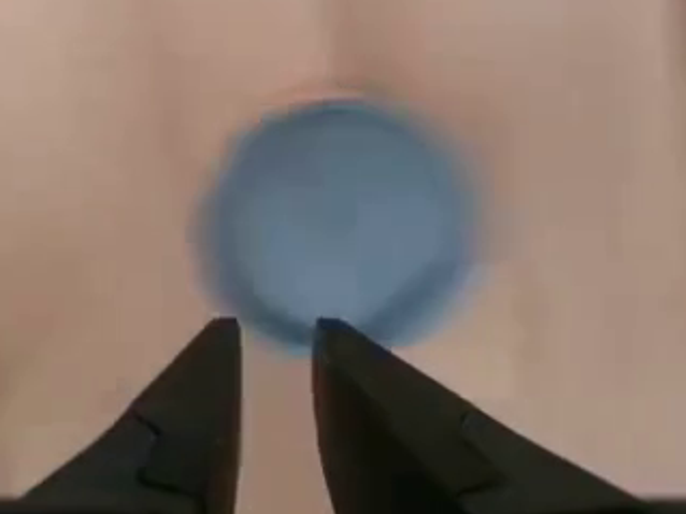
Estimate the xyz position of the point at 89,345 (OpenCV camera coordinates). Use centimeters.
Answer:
(-8.8, 3.1, 23.2)

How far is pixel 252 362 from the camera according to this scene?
23.6 cm

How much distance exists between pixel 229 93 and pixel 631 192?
0.396 ft

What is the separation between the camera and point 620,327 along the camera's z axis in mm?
233

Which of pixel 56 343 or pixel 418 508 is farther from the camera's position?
pixel 56 343

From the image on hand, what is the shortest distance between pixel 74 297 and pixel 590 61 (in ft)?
0.571

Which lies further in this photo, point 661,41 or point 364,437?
point 661,41

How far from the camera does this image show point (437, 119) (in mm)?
210

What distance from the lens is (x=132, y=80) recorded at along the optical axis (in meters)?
0.203

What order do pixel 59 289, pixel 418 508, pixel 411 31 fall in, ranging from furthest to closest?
pixel 59 289, pixel 411 31, pixel 418 508

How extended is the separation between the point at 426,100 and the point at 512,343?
8.2 cm

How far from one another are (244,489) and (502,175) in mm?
141

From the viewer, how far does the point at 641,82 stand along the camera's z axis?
0.208 metres

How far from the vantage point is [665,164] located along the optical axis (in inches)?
8.51

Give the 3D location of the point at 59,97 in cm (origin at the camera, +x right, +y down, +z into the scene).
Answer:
(-8.8, -5.0, 20.4)

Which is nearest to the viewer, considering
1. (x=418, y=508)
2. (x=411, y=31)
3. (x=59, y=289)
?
(x=418, y=508)

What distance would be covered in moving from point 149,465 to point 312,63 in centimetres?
16.3

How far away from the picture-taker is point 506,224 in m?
0.221

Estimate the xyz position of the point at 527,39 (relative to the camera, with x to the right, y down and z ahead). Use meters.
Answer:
(0.050, -0.061, 0.203)

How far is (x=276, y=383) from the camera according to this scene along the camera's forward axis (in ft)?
0.781

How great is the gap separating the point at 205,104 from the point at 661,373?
16.4 centimetres

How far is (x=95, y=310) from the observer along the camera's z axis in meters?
0.228

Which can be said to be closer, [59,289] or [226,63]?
[226,63]
